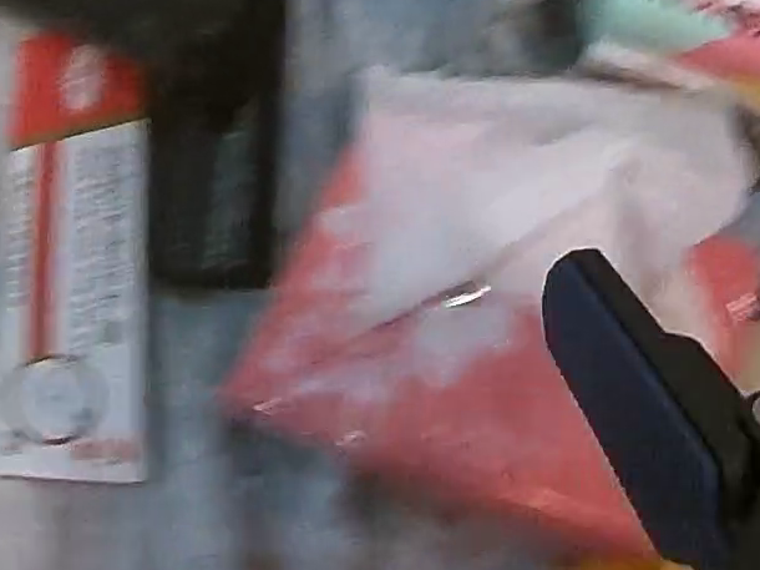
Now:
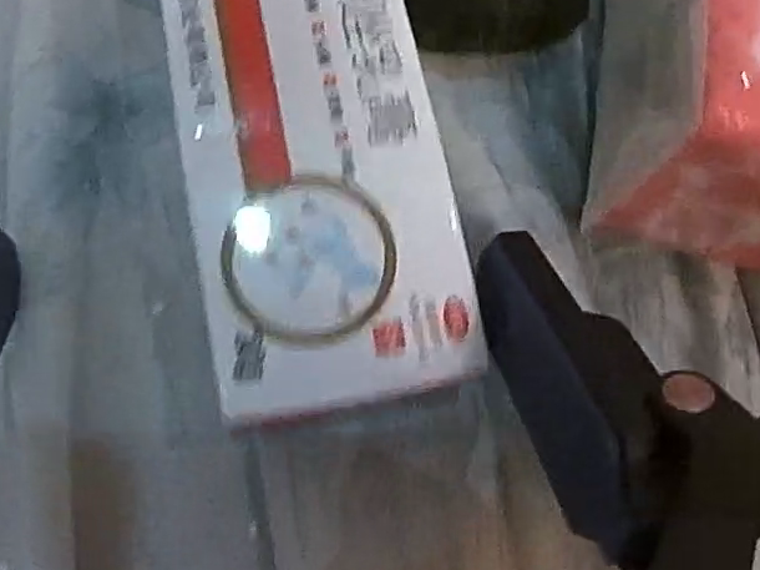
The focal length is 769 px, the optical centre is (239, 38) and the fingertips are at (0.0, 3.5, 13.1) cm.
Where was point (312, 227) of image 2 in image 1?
[59, 381]
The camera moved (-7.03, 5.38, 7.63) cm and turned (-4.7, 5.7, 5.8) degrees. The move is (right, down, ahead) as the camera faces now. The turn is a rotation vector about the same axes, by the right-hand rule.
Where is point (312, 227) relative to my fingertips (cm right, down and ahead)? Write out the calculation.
In image 1: (59, 381)
Lens distortion: too large to triangulate
Depth: about 11.1 cm
Right of the camera = (x - centre x) * depth / focal length = (312 - 239) * 11.1 / 769 = 1.1 cm
Down from the camera = (y - centre y) * depth / focal length = (227 - 38) * 11.1 / 769 = 2.7 cm
From the fingertips = (right, down, depth) - fingertips = (1.1, 2.7, 11.1) - (0.0, 3.5, 13.1) = (1.1, -0.8, -2.0) cm
If I closed now, would that point be between the fingertips? maybe
